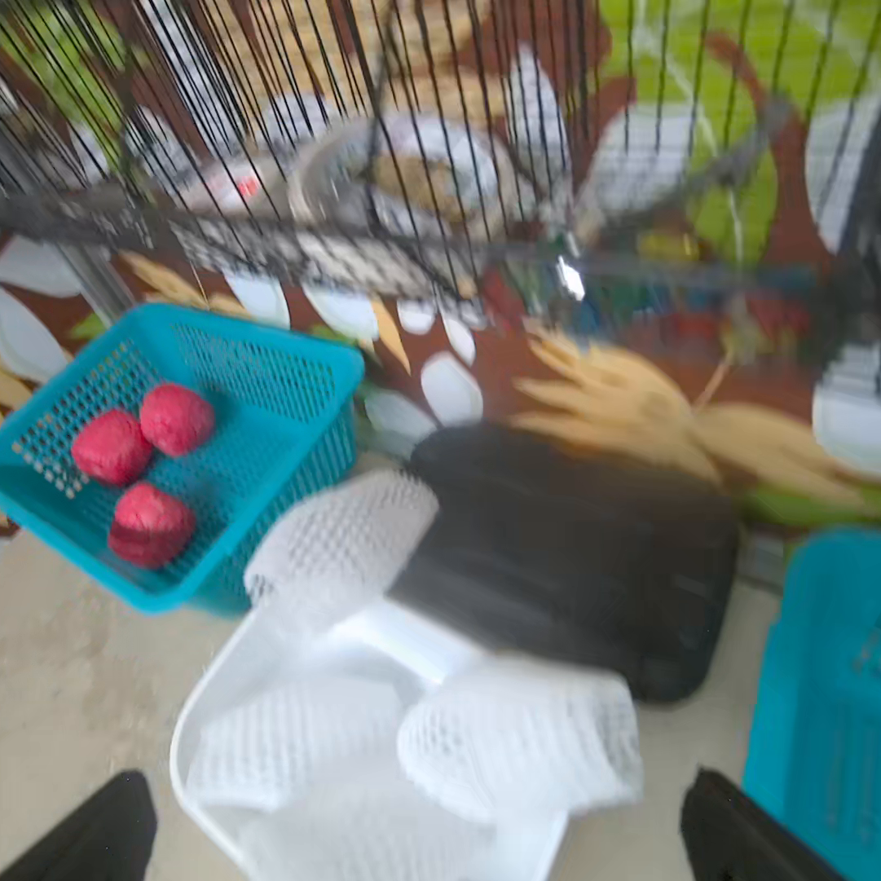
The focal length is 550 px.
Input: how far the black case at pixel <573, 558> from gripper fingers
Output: 11.3 in.
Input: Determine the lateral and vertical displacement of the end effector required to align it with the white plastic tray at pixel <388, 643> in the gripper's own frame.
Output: Left 0.9 in; down 7.7 in.
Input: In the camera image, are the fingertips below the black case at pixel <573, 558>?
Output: Yes.
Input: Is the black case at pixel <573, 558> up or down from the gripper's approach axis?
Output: Down.
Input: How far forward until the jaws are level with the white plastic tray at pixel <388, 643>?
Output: 10.3 in.
